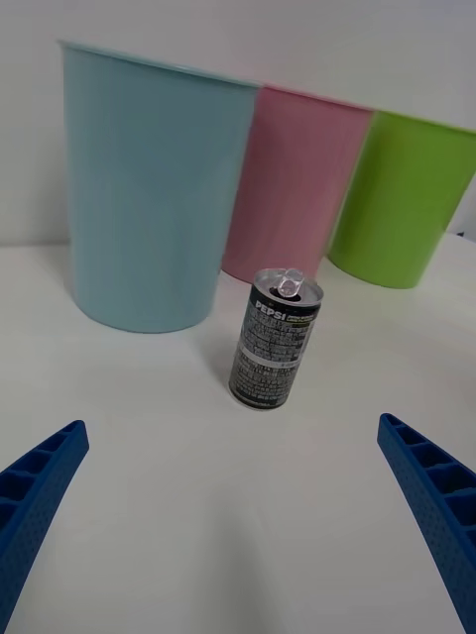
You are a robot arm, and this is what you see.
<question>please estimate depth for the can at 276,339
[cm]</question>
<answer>around 28.0 centimeters</answer>
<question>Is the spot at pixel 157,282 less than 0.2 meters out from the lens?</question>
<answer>no</answer>
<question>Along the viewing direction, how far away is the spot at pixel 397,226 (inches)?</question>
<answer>around 21.1 inches</answer>
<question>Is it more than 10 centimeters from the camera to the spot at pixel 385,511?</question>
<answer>yes</answer>
